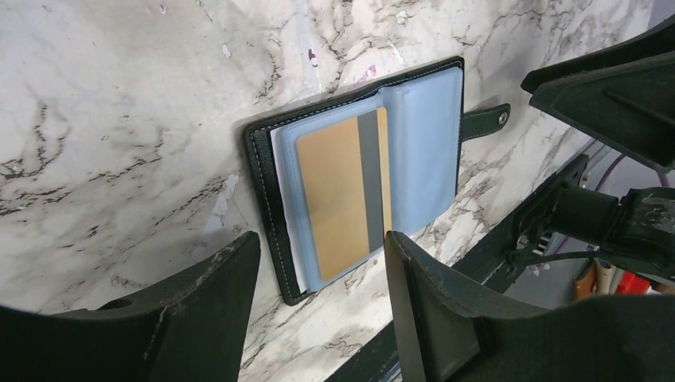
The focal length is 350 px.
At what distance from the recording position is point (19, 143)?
9.9 centimetres

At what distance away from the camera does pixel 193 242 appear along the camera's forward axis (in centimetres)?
14.4

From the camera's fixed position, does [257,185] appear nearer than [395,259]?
No

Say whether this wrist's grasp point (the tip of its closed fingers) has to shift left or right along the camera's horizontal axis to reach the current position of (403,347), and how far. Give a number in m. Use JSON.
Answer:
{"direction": "right", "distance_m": 0.028}

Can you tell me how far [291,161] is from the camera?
0.152 meters

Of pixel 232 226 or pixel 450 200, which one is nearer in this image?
pixel 232 226

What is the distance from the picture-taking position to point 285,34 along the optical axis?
14.1 centimetres

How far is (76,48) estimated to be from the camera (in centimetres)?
10.1

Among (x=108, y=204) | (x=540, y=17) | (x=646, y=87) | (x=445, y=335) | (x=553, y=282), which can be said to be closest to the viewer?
(x=445, y=335)

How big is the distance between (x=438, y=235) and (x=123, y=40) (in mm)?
243

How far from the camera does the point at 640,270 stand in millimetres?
360

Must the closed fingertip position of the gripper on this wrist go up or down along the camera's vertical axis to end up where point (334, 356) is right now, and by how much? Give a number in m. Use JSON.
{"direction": "down", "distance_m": 0.094}

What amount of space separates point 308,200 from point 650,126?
195 mm

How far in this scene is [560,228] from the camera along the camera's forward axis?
42.2 centimetres

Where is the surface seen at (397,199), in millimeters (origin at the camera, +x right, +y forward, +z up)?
(34, 204, -3)

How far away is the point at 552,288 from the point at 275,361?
0.579 m

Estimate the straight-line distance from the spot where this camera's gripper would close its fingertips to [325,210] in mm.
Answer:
27

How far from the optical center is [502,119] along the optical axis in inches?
10.49

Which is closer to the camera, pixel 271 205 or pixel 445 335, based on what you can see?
pixel 445 335

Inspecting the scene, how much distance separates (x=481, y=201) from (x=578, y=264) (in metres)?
0.506

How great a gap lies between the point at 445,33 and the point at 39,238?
21.7cm

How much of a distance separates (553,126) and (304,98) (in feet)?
1.087

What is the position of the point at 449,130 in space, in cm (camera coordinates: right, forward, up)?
(6.9, 21.8, 4.1)

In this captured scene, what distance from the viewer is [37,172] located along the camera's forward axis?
0.104 m

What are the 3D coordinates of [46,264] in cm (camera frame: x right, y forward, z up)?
(-9.7, 11.3, -2.3)

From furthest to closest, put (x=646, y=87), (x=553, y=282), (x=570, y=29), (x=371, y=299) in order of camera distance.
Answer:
(x=553, y=282) → (x=570, y=29) → (x=371, y=299) → (x=646, y=87)

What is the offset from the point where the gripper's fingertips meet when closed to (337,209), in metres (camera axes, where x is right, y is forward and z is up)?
(0.006, 0.028, 0.011)
